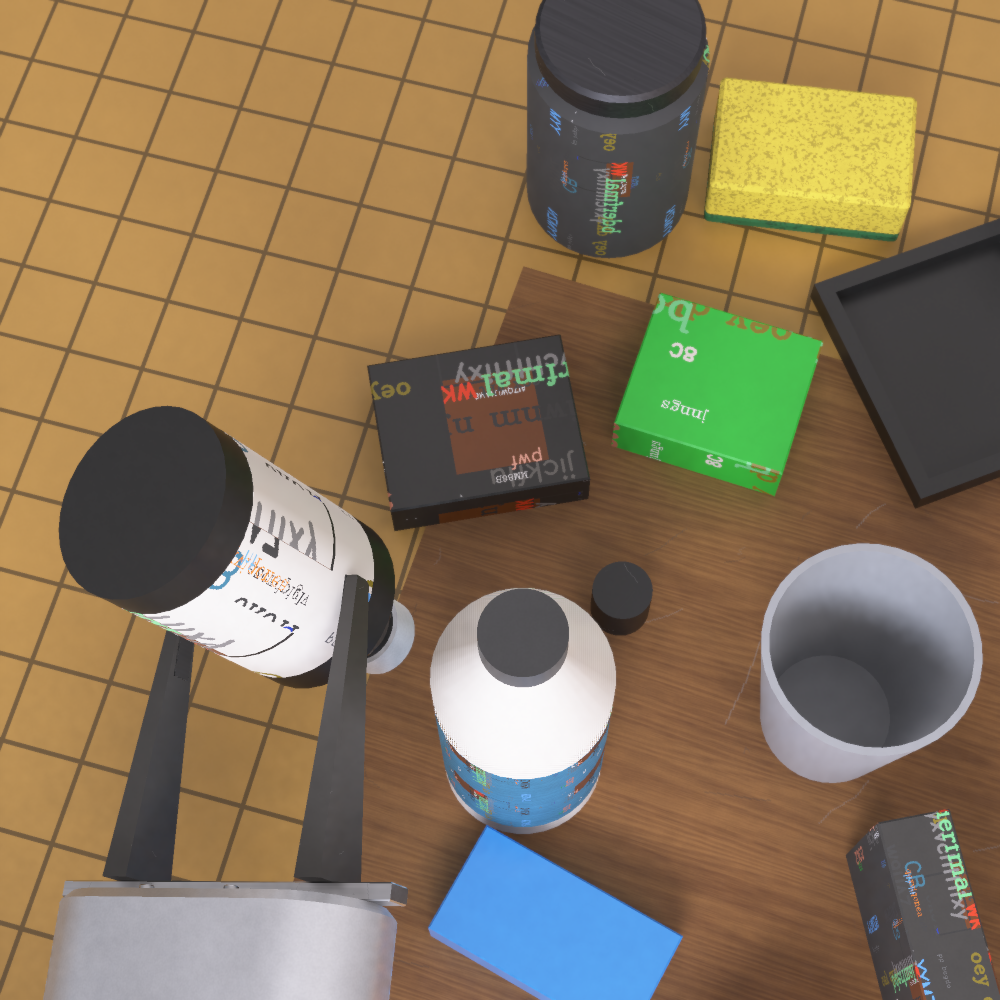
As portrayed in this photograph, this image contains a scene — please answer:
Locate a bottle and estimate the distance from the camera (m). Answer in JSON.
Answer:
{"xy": [224, 548], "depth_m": 0.579}

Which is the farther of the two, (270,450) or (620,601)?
(270,450)

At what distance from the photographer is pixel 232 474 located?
0.581 meters

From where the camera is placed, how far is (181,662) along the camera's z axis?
0.655 m

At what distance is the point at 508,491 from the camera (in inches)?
30.54

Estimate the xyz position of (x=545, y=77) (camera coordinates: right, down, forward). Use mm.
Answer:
(18, -170, 737)

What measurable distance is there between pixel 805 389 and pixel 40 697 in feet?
1.149

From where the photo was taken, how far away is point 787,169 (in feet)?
2.691

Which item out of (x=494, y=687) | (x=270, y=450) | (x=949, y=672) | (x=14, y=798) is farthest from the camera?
(x=270, y=450)

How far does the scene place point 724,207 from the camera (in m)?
0.834

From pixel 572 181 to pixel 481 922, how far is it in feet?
1.017

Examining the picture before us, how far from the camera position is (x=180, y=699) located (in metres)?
0.654

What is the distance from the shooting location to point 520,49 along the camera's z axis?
883mm

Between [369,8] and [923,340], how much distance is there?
0.312m

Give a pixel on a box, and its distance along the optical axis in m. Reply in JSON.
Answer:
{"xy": [478, 432], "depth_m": 0.785}

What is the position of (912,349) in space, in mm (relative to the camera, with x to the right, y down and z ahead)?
(185, -67, 821)

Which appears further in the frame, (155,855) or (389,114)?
(389,114)

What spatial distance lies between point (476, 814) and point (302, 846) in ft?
0.529

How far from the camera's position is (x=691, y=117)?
0.755m
